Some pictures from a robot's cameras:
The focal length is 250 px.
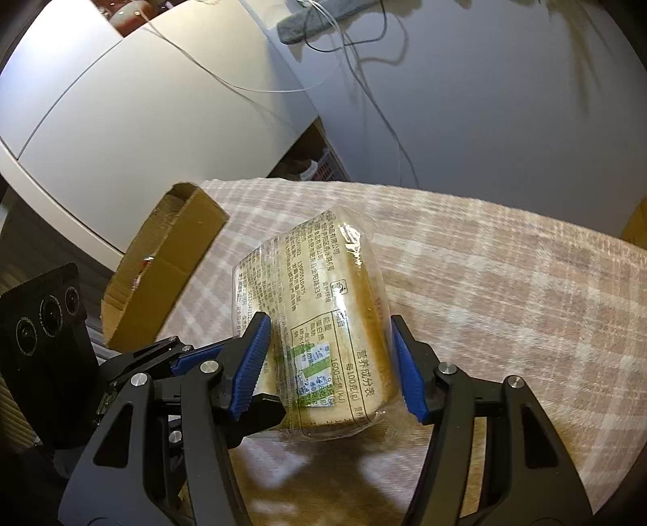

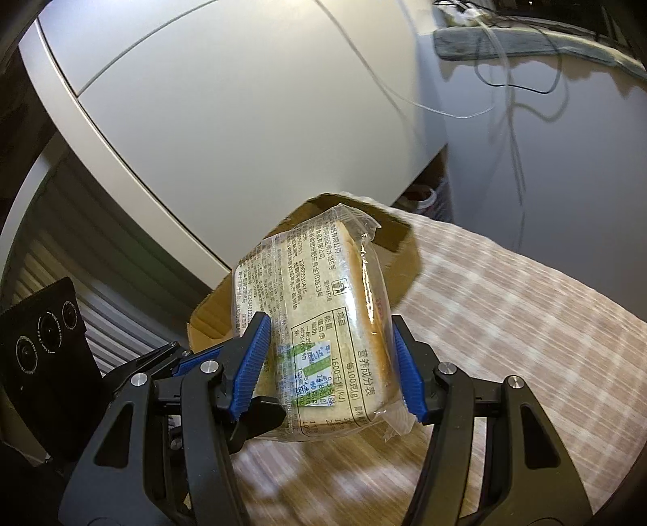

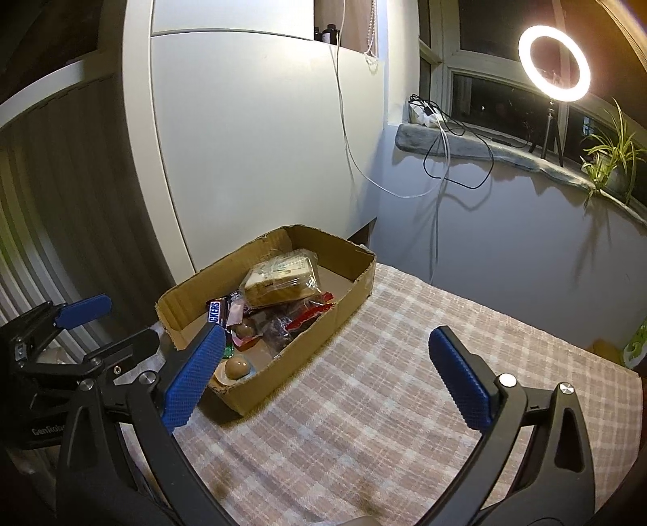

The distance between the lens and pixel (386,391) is 0.232 m.
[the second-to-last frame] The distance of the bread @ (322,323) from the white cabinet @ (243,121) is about 0.300 m.
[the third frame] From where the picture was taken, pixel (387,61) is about 0.540 m away.
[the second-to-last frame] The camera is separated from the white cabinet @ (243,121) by 0.290 m.
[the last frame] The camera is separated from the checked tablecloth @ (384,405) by 0.218 m.
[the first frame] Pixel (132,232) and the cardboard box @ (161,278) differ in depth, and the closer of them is the cardboard box @ (161,278).
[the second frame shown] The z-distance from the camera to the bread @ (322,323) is 0.107 m.
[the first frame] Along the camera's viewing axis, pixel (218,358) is 0.084 m out.
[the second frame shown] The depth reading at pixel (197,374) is 0.070 m.
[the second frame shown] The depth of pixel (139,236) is 0.357 m.
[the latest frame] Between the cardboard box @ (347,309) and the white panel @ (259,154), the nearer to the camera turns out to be the cardboard box.
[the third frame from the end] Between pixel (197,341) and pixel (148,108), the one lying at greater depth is pixel (148,108).
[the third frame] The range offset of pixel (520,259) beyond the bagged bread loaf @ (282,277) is 0.290 m.
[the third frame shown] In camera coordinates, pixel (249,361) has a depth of 0.251 m.
